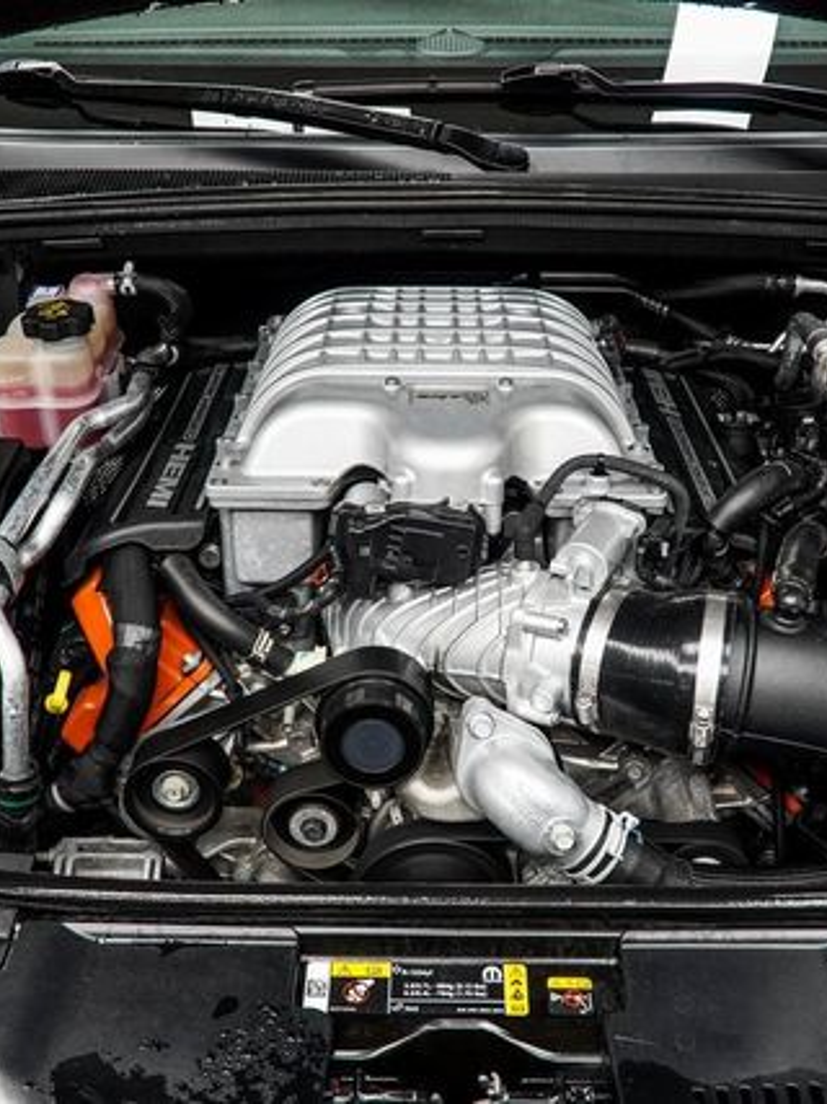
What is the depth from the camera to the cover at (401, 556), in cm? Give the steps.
Edge pixels: (332, 543), (488, 540)
Actual span parallel to the image plane ~ 13.2 cm
Span in pixels = sqrt((488 - 332)**2 + (543 - 540)**2) = 156 px
Focal length ~ 1240 px
Distance = focal length * actual span / span in pixels = 1240 * 13.2 / 156 = 104.9 cm
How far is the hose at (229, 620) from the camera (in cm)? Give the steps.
Edge pixels: (159, 563), (283, 674)
Actual span parallel to the image plane ~ 12.8 cm
Span in pixels = sqrt((283 - 159)**2 + (674 - 563)**2) = 166 px
Distance = focal length * actual span / span in pixels = 1240 * 12.8 / 166 = 95.6 cm
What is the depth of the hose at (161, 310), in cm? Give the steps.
Edge pixels: (117, 296), (191, 296)
Actual span parallel to the image plane ~ 7.5 cm
Span in pixels = 191 - 117 = 74 px
Distance = focal length * actual span / span in pixels = 1240 * 7.5 / 74 = 125.7 cm
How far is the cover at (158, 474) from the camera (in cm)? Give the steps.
Edge pixels: (193, 371), (81, 578)
Actual span parallel to the image plane ~ 23.6 cm
Span in pixels = sqrt((193 - 81)**2 + (578 - 371)**2) = 235 px
Distance = focal length * actual span / span in pixels = 1240 * 23.6 / 235 = 124.5 cm
